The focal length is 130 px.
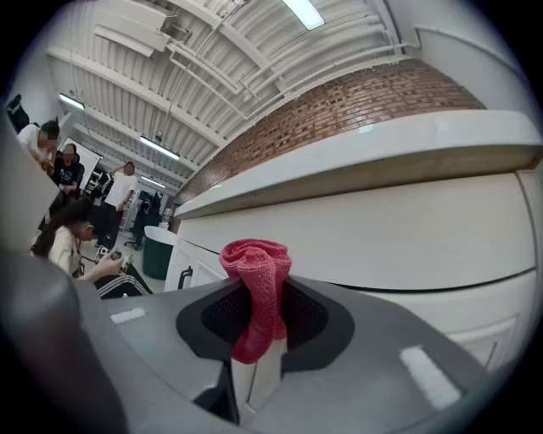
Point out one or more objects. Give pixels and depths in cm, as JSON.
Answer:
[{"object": "cloth", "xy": [257, 288], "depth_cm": 8.6}]

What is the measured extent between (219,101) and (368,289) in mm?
2464

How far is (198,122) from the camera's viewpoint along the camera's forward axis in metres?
1.85

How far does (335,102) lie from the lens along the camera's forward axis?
0.81 metres

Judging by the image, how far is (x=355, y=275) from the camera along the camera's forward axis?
0.311 feet

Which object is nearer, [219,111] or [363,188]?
[363,188]

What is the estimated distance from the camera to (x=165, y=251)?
1.33m

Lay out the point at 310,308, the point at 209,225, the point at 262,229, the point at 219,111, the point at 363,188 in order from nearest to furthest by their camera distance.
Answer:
the point at 310,308 → the point at 363,188 → the point at 262,229 → the point at 209,225 → the point at 219,111

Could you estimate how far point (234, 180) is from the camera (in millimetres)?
216

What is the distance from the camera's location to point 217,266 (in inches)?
9.31

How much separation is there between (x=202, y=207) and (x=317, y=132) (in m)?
0.94

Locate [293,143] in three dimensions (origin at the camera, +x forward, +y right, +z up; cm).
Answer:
(96.0, 18.0, 57.9)

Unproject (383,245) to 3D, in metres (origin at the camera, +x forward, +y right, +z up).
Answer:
(0.087, 0.096, -0.026)

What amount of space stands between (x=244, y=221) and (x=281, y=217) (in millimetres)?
80

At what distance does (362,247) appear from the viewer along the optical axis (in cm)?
9.9

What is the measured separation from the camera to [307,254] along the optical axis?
0.13 meters

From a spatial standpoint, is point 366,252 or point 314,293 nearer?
point 314,293

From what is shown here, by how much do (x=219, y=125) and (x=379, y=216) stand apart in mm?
2686
